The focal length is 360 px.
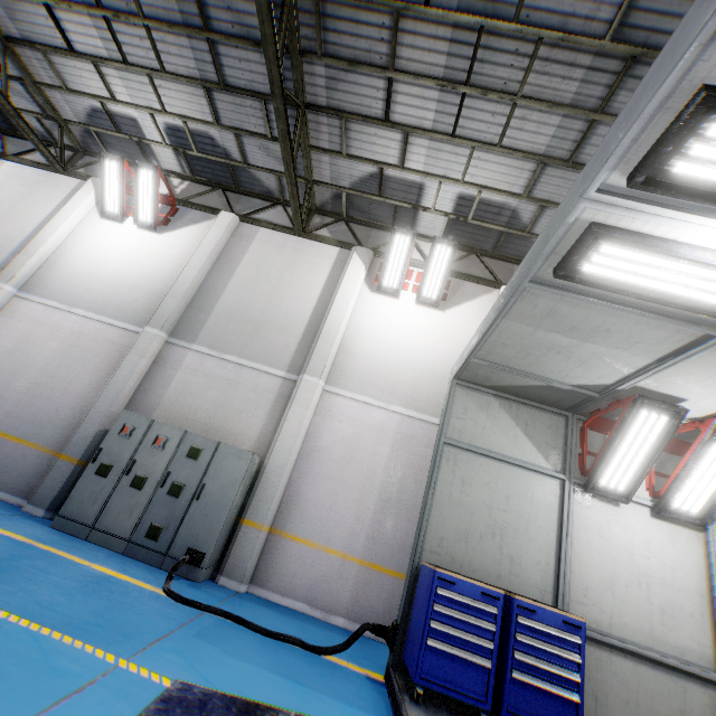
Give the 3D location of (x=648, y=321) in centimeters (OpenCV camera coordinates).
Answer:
(299, -37, 368)

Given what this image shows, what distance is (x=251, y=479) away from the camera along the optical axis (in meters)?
7.04

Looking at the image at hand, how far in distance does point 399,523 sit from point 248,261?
7.29m

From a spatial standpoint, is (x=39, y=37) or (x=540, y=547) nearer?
(x=540, y=547)

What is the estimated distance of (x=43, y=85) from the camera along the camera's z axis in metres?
9.41

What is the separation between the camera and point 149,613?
4.07 metres

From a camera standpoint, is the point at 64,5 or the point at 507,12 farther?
the point at 64,5

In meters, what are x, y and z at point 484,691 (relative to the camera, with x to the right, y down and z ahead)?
(1.30, 3.43, 3.67)

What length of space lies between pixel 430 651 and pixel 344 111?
932cm

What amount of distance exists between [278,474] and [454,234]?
24.6ft

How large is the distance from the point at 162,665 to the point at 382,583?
165 inches

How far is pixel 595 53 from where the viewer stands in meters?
5.70

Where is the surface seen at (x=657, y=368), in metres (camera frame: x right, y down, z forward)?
(3.52, 0.12, 4.21)

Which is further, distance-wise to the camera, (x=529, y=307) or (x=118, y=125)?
(x=118, y=125)

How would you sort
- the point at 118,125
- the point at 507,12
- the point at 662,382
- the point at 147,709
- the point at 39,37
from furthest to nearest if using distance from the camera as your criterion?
the point at 118,125, the point at 39,37, the point at 507,12, the point at 662,382, the point at 147,709

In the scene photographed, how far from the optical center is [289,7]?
20.2 ft

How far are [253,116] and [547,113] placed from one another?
636cm

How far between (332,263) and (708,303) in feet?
25.1

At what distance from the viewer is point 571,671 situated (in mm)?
3730

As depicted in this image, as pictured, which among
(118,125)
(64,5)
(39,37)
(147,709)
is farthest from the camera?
(118,125)

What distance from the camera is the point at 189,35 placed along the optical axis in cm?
730

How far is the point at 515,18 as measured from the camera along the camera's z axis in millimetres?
5578

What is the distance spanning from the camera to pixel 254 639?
14.4 ft
